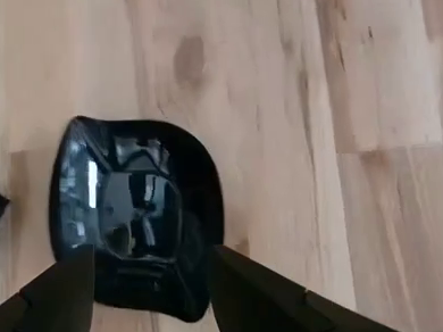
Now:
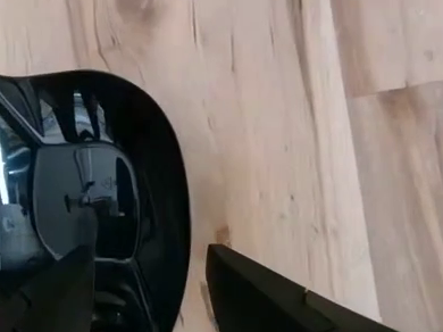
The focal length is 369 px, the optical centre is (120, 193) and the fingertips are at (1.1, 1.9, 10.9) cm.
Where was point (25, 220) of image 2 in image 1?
[95, 225]
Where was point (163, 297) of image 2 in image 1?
[198, 286]
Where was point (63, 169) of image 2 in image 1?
[126, 190]
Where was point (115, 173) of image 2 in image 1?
[163, 195]
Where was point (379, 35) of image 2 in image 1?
[361, 112]
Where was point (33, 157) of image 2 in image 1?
[105, 180]
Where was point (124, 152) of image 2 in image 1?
[172, 180]
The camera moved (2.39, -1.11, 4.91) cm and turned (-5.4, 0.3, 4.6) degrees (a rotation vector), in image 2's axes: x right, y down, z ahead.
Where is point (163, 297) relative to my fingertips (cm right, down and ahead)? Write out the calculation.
In image 1: (198, 286)
Lens distortion: small
Corrected for the turn = (198, 286) rotated by (5.4, -0.3, -4.6) degrees = (200, 243)
Shift in y = 243 − 297 = -54 px
Pixels from centre = 243 − 193 = 50 px
Depth = (focal length × move down − pixels from centre × move ahead) ÷ shift = (369 × (-1.11) − 50 × 4.91) ÷ (-54) = (-409.59 − 245.5) ÷ (-54) = -655.09 ÷ (-54) = 12.1 cm
Right of the camera = (x − centre x) × depth ÷ focal length = (163 − 120) × 12.1 ÷ 369 = 1.4 cm
Down from the camera = (y − centre y) × depth ÷ focal length = (297 − 193) × 12.1 ÷ 369 = 3.4 cm
From the fingertips = (right, down, depth) − fingertips = (1.4, 3.4, 12.1) − (1.1, 1.9, 10.9) = (0.3, 1.5, 1.2) cm
Between the fingers? no
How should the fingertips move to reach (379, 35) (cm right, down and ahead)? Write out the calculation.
In image 1: (361, 112)
Lens distortion: small
Corrected for the turn = (361, 112) rotated by (5.4, -0.3, -4.6) degrees = (356, 55)
Shift in x = 356 − 379 = -23 px
Pixels from centre = 356 − 120 = 236 px
Depth = (focal length × move right − pixels from centre × move ahead) ÷ shift = (369 × 2.39 − 236 × 4.91) ÷ (-23) = (881.91 − 1158.76) ÷ (-23) = -276.85 ÷ (-23) = 12.0 cm
Right of the camera = (x − centre x) × depth ÷ focal length = (379 − 120) × 12.0 ÷ 369 = 8.4 cm
Down from the camera = (y − centre y) × depth ÷ focal length = (35 − 193) × 12.0 ÷ 369 = -5.1 cm
From the fingertips = (right, down, depth) − fingertips = (8.4, -5.1, 12.0) − (1.1, 1.9, 10.9) = (7.3, -7.0, 1.1) cm
Between the fingers? no
